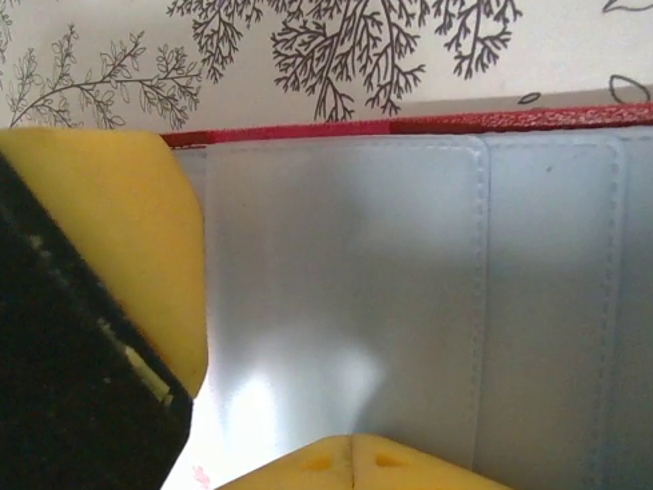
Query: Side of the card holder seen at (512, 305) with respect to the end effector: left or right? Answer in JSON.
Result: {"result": "right"}
